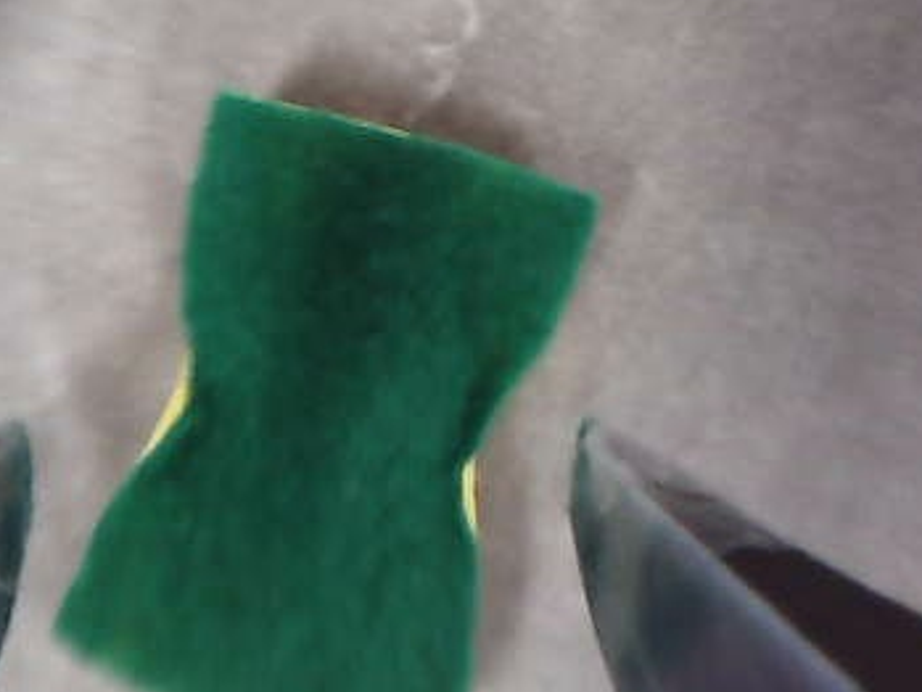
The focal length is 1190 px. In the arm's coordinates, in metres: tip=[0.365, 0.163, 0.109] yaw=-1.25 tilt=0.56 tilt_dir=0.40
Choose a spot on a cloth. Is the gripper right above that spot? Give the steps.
Cloth: at (336, 439)
Spot straight below the gripper: (317, 452)
Error right in the image ≈ 0.003 m
Error up in the image ≈ 0.002 m
Image right, in the arm's axes = (cos(yaw), sin(yaw)) = (cos(-1.25), sin(-1.25)) = (0.315, -0.949)
Image up, in the arm's axes = (-sin(yaw), cos(yaw)) = (0.949, 0.315)
Move = error right · image right + error up · image up = 0.003 · (0.315, -0.949) + 0.002 · (0.949, 0.315) = (0.003, -0.002) m
New position = tip + move = (0.365, 0.163) + (0.003, -0.002) = (0.368, 0.161) m
Distance to move = √(0.003² + (-0.002)²) = 0.004 m
Lined up (within 0.02 m)? 0.004 < 0.02, so yes
